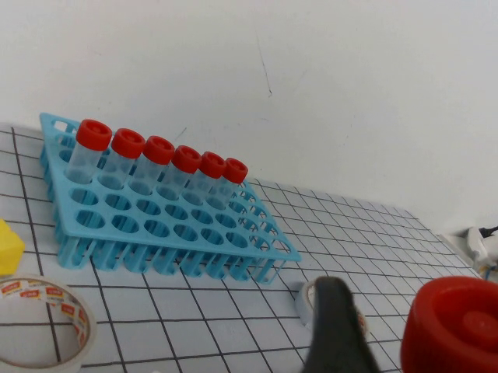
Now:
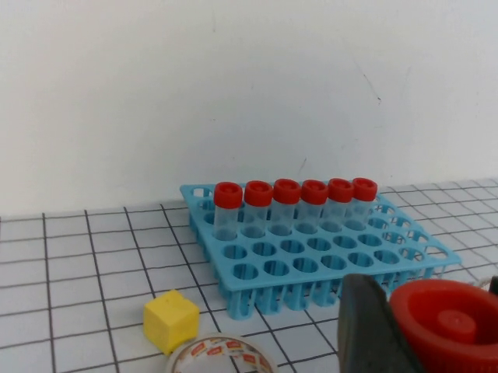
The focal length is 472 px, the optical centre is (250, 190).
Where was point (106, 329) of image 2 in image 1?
out of view
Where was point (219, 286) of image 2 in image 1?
[55, 229]
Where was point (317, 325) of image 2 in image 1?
[151, 290]
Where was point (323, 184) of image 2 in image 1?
[197, 154]
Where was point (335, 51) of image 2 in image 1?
[244, 30]
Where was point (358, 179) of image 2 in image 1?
[232, 159]
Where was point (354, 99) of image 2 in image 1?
[248, 83]
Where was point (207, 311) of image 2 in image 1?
[34, 251]
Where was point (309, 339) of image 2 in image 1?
[138, 302]
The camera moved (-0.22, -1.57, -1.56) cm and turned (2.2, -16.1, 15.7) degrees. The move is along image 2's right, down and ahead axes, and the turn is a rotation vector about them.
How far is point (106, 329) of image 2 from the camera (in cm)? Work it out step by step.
Same point in image 1: out of view, so can't triangulate
Depth ≈ 45.7 cm
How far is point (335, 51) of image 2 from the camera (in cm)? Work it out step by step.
Same point in image 1: (244, 30)
Lens distortion: small
Corrected for the turn = (244, 30) rotated by (-2.2, 16.1, -15.7) degrees = (335, 36)
Shift in y = 36 − 51 = -15 px
Pixels from centre = 36 − 190 = -154 px
Depth = (focal length × move down − pixels from centre × move ahead) ÷ shift = (472 × (-1.57) − (-154) × (-1.56)) ÷ (-15) = (-741.04 − 240.24) ÷ (-15) = -981.28 ÷ (-15) = 65.4 cm
